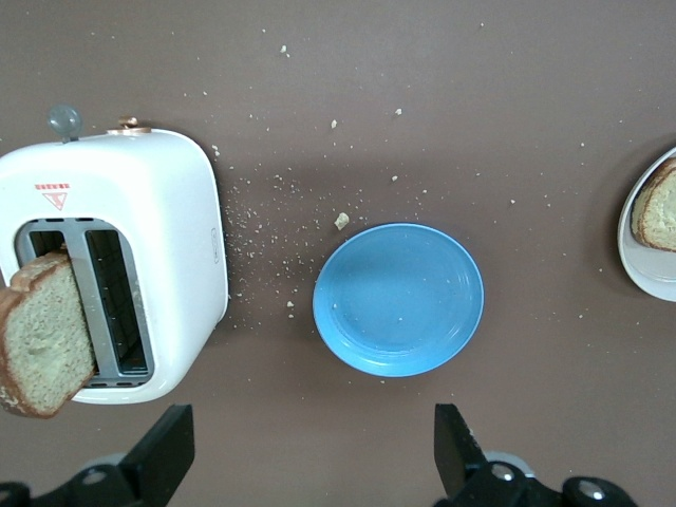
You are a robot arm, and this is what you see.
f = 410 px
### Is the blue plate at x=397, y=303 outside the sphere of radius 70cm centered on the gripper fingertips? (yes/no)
No

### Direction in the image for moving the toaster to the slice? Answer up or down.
Down

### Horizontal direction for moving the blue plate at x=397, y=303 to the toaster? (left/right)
Left

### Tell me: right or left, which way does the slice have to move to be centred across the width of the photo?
Right

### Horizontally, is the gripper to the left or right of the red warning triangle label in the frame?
Right

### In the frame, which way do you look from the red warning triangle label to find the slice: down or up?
Down

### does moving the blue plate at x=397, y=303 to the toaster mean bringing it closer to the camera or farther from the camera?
Closer

